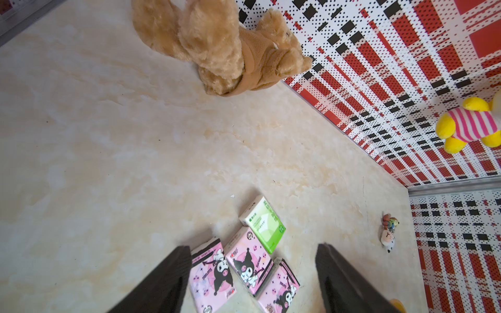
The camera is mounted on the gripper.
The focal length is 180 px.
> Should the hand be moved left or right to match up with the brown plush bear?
Left.
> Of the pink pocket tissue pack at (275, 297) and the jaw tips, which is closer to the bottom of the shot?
The pink pocket tissue pack at (275, 297).
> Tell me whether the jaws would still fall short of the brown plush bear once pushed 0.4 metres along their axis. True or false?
False.
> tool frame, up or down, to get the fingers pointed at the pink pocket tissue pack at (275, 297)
Down.
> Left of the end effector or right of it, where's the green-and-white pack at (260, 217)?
Right.
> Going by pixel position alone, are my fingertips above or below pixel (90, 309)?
Above.
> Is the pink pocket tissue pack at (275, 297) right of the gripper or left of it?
Right.
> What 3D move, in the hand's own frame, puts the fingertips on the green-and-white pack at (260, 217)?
Right 0.013 metres, down 0.131 metres, forward 0.154 metres.
